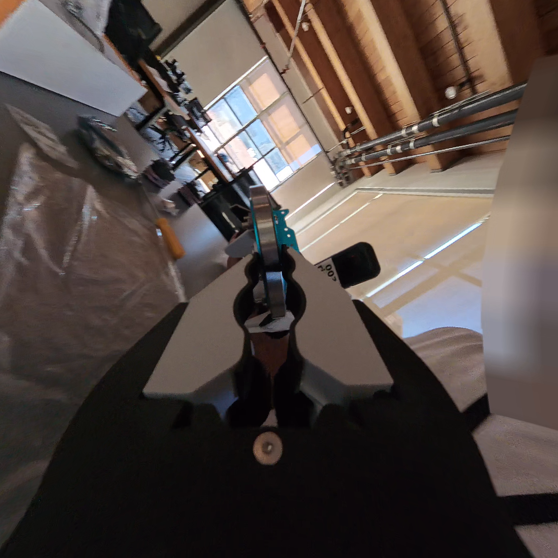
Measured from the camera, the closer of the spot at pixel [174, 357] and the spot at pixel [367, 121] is the spot at pixel [174, 357].
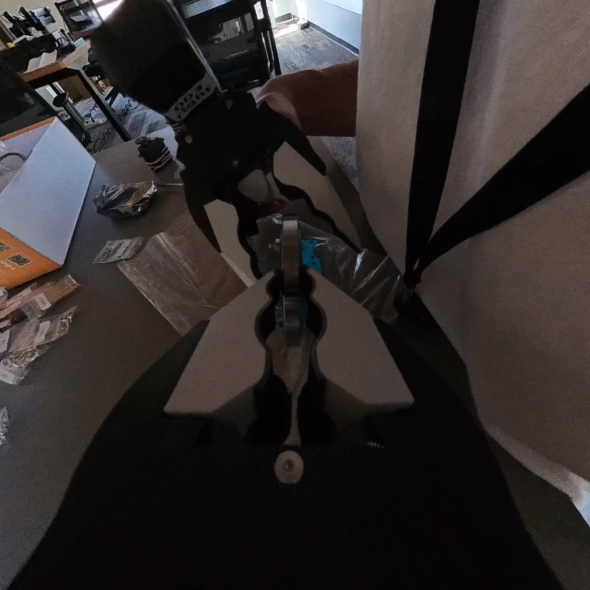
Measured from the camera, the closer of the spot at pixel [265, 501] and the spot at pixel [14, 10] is the spot at pixel [265, 501].
